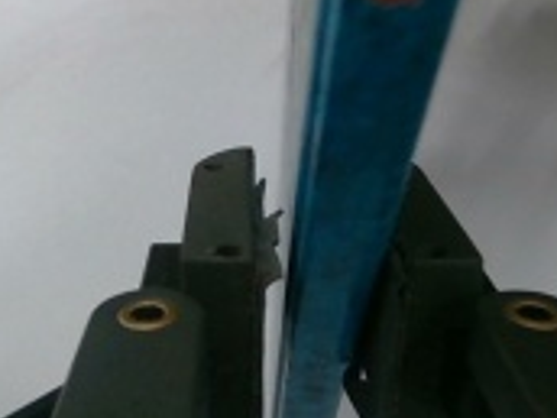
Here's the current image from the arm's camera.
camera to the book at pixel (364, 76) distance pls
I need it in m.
0.063 m
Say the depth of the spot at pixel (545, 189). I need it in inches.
10.1 in
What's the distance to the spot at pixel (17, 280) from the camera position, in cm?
23.1 cm
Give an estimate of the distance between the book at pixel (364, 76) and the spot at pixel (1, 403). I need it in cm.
18.2 cm
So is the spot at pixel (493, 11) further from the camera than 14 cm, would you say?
yes
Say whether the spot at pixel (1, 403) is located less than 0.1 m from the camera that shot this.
no
